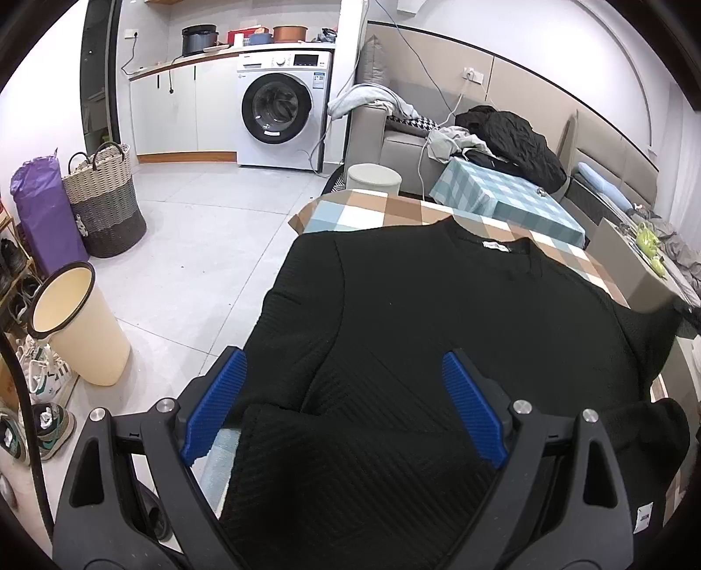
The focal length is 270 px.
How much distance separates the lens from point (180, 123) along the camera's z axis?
1814 mm

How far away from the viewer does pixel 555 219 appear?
1122 mm

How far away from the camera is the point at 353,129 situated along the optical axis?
150.8 cm

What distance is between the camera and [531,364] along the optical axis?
10.90 inches

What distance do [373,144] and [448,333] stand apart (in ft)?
4.983

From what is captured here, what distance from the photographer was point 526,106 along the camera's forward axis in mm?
1715

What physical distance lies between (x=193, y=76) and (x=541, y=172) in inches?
116.38

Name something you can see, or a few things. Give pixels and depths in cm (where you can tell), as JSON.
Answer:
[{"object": "grey box", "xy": [627, 268]}, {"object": "black knit sweater", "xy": [438, 316], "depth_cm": 32.6}, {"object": "cream bin", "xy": [75, 325]}, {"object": "purple bag", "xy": [42, 206]}, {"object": "woven laundry basket", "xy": [103, 202]}, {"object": "washing machine", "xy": [281, 110], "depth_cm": 172.2}]

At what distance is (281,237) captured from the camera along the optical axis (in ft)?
4.591

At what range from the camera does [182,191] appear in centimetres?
171.9

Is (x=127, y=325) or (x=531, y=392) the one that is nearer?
(x=531, y=392)

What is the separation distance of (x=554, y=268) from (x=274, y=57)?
6.859 feet

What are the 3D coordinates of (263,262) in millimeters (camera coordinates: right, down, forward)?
(-372, -85, 1238)

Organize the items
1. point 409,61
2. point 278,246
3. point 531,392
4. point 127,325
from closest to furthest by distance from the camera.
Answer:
point 531,392 < point 127,325 < point 278,246 < point 409,61

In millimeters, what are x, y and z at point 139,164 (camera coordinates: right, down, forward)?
(-2207, -1262, 2123)

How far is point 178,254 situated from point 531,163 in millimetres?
2437

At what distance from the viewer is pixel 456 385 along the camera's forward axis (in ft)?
0.316

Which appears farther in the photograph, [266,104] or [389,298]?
[266,104]
